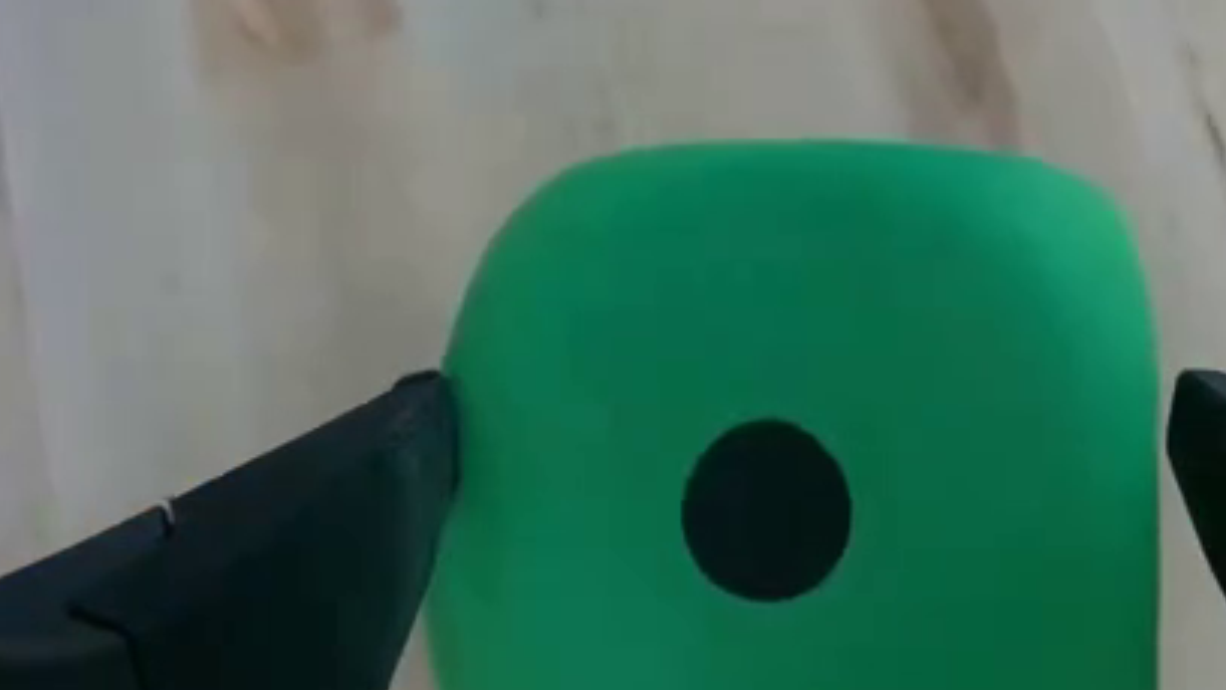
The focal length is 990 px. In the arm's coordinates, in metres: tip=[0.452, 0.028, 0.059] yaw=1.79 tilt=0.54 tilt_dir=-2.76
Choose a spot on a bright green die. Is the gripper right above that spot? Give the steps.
Bright green die: at (790, 604)
Spot straight below the gripper: (845, 431)
Error right in the image: about -0.005 m
Error up in the image: about -0.017 m
Image right, in the arm's axes = (cos(yaw), sin(yaw)) = (cos(1.79), sin(1.79)) = (-0.217, 0.976)
Image up, in the arm's axes = (-sin(yaw), cos(yaw)) = (-0.976, -0.217)
Move = error right * image right + error up * image up = -0.005 * (-0.217, 0.976) + (-0.017) * (-0.976, -0.217) = (0.018, -0.001) m
New position = tip + move = (0.452, 0.028) + (0.018, -0.001) = (0.470, 0.027) m
Distance to move = sqrt(0.018^2 + (-0.001)^2) = 0.018 m
Lined up (within 0.02 m)? 0.018 < 0.02, so yes
